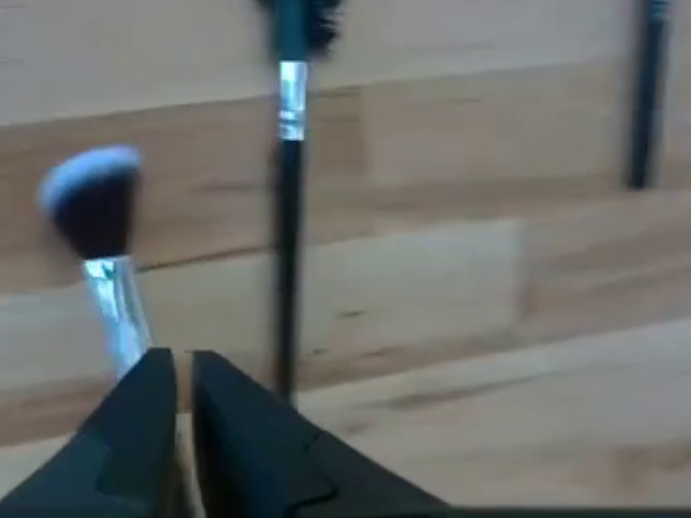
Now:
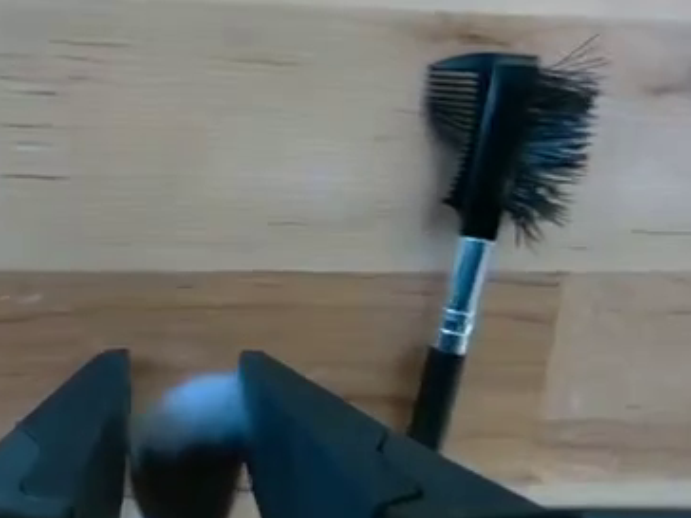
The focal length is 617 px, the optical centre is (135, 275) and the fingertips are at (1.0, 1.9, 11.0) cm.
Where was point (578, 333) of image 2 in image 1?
[377, 125]
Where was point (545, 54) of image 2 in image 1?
out of view
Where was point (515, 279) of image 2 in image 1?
[327, 94]
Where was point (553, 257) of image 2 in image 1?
[348, 75]
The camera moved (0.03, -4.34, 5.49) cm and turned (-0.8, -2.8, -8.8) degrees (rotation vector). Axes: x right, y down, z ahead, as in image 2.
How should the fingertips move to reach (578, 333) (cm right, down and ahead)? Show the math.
Match in image 1: (377, 125)
Lens distortion: small
With the camera's turn undone = (377, 125) rotated by (0.8, 2.8, 8.8) degrees = (435, 155)
Shift in y = 155 - 333 = -178 px
Pixels from centre = 155 - 275 = -120 px
Depth = (focal length * move down - pixels from centre * move ahead) / shift = (617 * (-4.34) - (-120) * 5.49) / (-178) = (-2677.78 - (-658.8)) / (-178) = -2018.98 / (-178) = 11.3 cm
Right of the camera = (x - centre x) * depth / focal length = (578 - 135) * 11.3 / 617 = 8.1 cm
Down from the camera = (y - centre y) * depth / focal length = (333 - 275) * 11.3 / 617 = 1.1 cm
Offset = (right, down, depth) - fingertips = (8.1, 1.1, 11.3) - (1.0, 1.9, 11.0) = (7.1, -0.8, 0.3) cm
Would the fingertips close on that exact spot? no
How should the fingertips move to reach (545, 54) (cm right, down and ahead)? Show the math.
Match in image 1: out of view, so can't triangulate
Estimated depth: about 9.9 cm
Right of the camera = (x - centre x) * depth / focal length = (545 - 135) * 9.9 / 617 = 6.6 cm
Down from the camera = (y - centre y) * depth / focal length = (54 - 275) * 9.9 / 617 = -3.5 cm
Offset = (right, down, depth) - fingertips = (6.6, -3.5, 9.9) - (1.0, 1.9, 11.0) = (5.6, -5.4, -1.1) cm
Would the fingertips close on that exact spot? no
